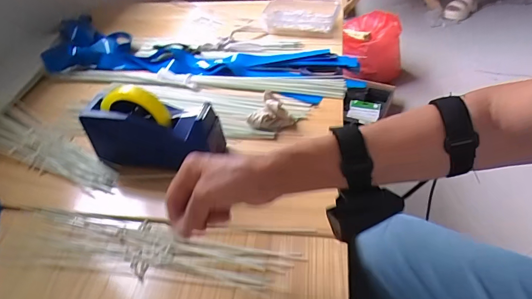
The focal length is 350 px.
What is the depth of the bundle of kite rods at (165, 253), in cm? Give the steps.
Endpoints: (36, 216), (303, 259)
True span ~ 34.8 cm
Span in the image = sqrt((303 - 36)**2 + (259 - 216)**2) = 270 px
Distance from the camera = focal length * true span / span in the image = 350 * 34.8 / 270 = 45.1 cm
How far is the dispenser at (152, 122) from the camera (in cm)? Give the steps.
Endpoints: (78, 119), (223, 133)
True span ~ 22.4 cm
Span in the image = sqrt((223 - 78)**2 + (133 - 119)**2) = 146 px
Distance from the camera = focal length * true span / span in the image = 350 * 22.4 / 146 = 53.7 cm
